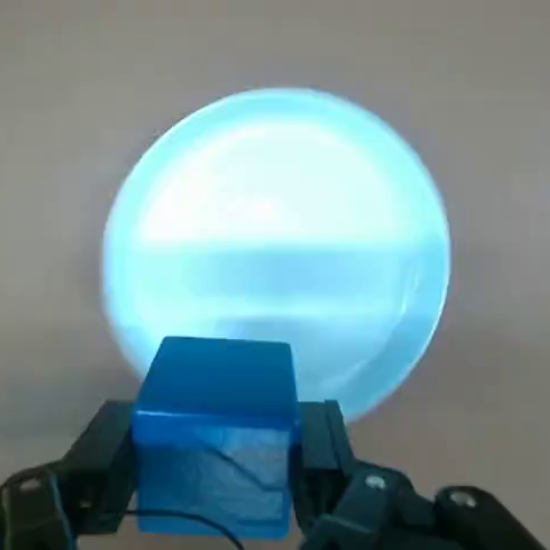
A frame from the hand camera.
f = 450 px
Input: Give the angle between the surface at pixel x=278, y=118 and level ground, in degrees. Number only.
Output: 24
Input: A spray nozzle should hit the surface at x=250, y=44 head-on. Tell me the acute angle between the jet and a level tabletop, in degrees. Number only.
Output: 90
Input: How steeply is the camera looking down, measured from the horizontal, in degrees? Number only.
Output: 82
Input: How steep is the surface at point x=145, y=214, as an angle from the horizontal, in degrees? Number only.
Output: 28
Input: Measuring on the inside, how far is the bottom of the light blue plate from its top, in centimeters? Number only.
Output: 1.3
